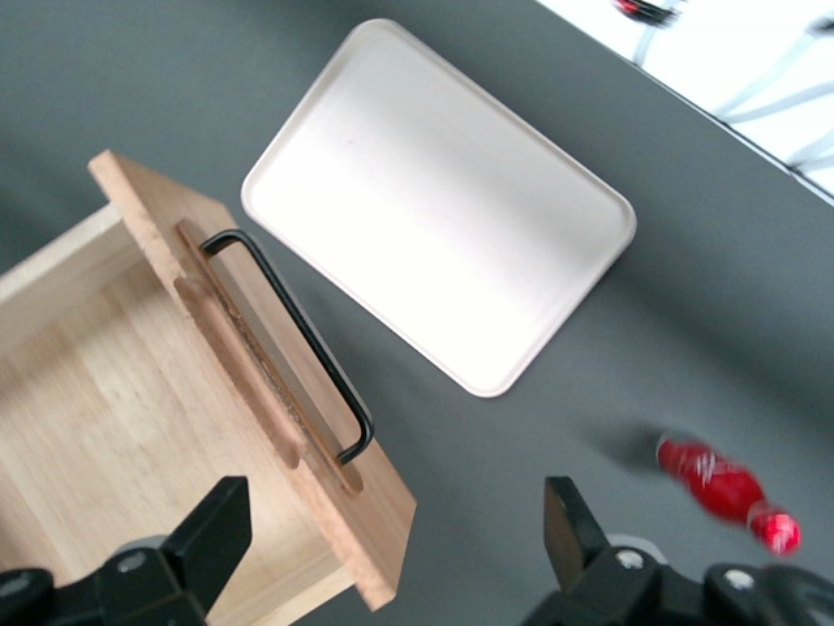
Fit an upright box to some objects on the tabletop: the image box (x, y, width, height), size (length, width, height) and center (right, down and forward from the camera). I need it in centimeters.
red bottle: [657, 434, 144, 122], [4.4, 4.4, 18.3], [27.8, 15.7, 46.0] cm

